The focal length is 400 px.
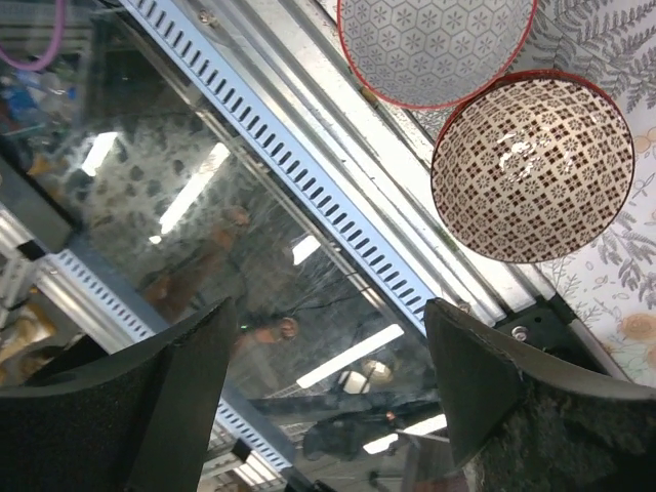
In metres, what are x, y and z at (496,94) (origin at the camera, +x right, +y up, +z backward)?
(0.103, 0.097, -0.248)

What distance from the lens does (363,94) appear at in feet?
1.105

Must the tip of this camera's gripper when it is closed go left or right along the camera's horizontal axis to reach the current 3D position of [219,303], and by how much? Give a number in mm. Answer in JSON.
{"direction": "left", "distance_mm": 36}

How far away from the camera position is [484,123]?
0.826 ft

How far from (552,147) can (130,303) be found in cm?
55.8

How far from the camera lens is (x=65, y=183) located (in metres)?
0.516

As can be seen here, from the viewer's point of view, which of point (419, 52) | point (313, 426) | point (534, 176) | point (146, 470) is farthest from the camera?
point (313, 426)

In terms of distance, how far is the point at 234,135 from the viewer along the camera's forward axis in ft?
1.300

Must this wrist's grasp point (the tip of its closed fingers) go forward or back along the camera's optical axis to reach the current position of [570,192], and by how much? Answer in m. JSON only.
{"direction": "forward", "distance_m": 0.095}

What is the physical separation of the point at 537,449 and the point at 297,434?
55.5 centimetres

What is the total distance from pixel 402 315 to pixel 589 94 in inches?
10.14

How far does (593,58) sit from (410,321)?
0.885 feet

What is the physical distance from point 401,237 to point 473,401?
0.947 feet

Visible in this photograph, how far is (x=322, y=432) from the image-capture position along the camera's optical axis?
0.546 meters

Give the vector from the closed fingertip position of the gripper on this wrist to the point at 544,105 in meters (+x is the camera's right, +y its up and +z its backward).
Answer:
(0.128, 0.106, -0.088)

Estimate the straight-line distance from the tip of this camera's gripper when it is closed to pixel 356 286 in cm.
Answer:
27.5

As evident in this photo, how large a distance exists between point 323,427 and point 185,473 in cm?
48.0

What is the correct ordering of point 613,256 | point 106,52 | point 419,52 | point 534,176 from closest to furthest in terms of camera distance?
1. point 534,176
2. point 419,52
3. point 613,256
4. point 106,52

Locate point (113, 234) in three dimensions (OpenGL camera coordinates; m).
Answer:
(-0.287, 0.022, -0.523)

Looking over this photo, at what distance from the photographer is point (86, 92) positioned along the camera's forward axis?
0.439 metres

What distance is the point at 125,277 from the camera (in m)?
0.554

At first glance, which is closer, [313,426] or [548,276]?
[548,276]

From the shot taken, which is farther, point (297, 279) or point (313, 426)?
point (313, 426)

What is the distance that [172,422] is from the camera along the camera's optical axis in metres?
0.090

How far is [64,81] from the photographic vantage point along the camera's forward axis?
44.3cm

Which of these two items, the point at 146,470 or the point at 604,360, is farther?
the point at 604,360

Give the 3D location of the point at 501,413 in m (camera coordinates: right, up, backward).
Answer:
(0.035, -0.033, -0.081)
